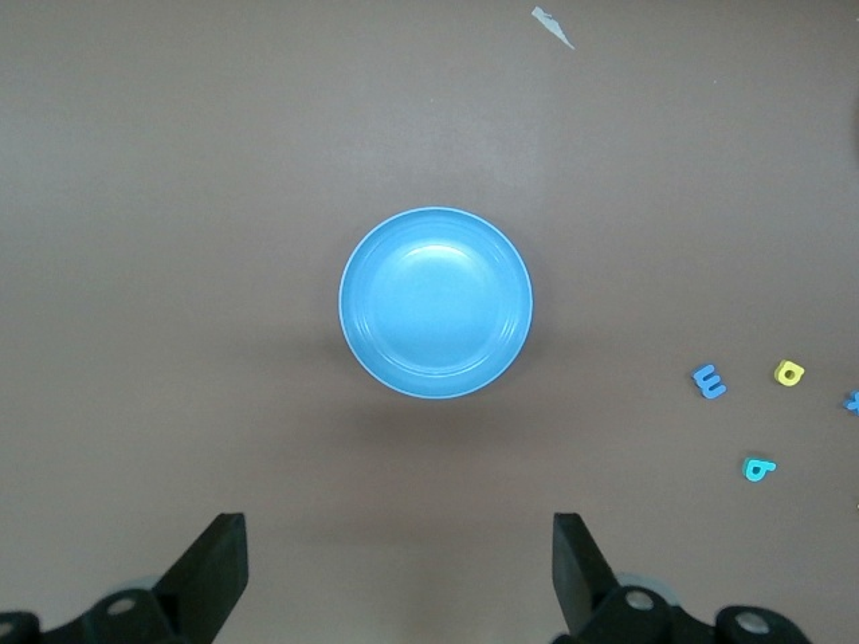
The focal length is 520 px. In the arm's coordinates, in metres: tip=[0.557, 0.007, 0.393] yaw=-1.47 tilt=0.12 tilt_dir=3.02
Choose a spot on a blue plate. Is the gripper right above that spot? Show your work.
Blue plate: at (435, 303)
Where the gripper would land: (433, 309)
Error right in the image ≈ 0.003 m
Error up in the image ≈ 0.007 m
Image right, in the arm's axes = (cos(yaw), sin(yaw)) = (cos(-1.47), sin(-1.47)) = (0.101, -0.995)
Image up, in the arm's axes = (-sin(yaw), cos(yaw)) = (0.995, 0.101)
Move = error right · image right + error up · image up = 0.003 · (0.101, -0.995) + 0.007 · (0.995, 0.101) = (0.007, -0.002) m
Goal = tip + move = (0.557, 0.007) + (0.007, -0.002) = (0.564, 0.005) m
Length of the move = √(0.007² + (-0.002)²) = 0.007 m
Lined up (within 0.02 m)? 0.007 < 0.02, so yes
